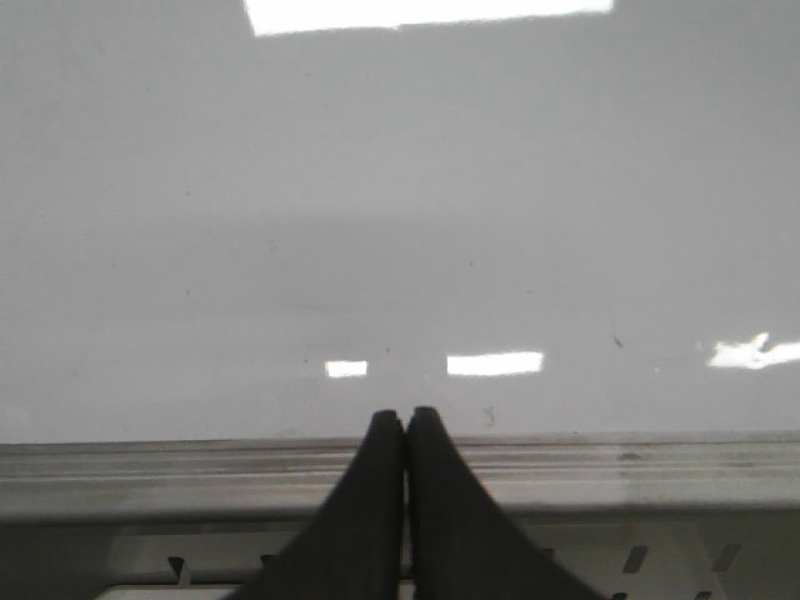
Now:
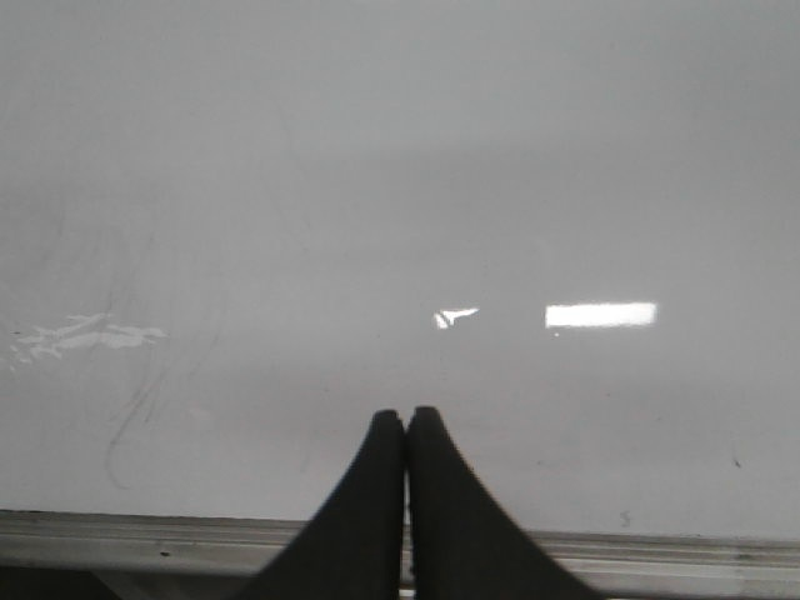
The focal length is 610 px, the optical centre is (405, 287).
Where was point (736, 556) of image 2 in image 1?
[620, 456]
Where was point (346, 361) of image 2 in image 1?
[147, 228]
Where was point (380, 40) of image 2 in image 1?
out of view
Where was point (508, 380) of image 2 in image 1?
[354, 250]
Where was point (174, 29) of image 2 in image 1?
out of view
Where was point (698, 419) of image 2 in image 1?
[573, 292]
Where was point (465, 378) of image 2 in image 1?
[302, 247]
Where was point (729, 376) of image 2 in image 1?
[607, 241]
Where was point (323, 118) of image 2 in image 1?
out of view
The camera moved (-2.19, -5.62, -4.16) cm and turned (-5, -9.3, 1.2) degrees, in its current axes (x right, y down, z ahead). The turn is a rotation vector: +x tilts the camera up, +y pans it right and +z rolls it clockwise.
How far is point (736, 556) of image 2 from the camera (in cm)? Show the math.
In image 1: (620, 456)
Lens distortion: small
With the camera's turn undone = (620, 456) rotated by (5, 9.3, -1.2) degrees = (736, 404)
Shift in y = 404 - 556 = -152 px
Pixels from centre = 404 - 287 = 117 px
Depth = (focal length · move down - pixels from centre · move ahead) / shift = (610 · (-5.62) - 117 · (-4.16)) / (-152) = (-3428.2 - (-486.72)) / (-152) = -2941.48 / (-152) = 19.4 cm
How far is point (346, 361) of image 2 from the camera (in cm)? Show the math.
In image 1: (147, 228)
Lens distortion: small
With the camera's turn undone = (147, 228) rotated by (5, 9.3, -1.2) degrees = (253, 182)
Shift in y = 182 - 361 = -179 px
Pixels from centre = 182 - 287 = -105 px
Depth = (focal length · move down - pixels from centre · move ahead) / shift = (610 · (-5.62) - (-105) · (-4.16)) / (-179) = (-3428.2 - 436.8) / (-179) = -3865 / (-179) = 21.6 cm
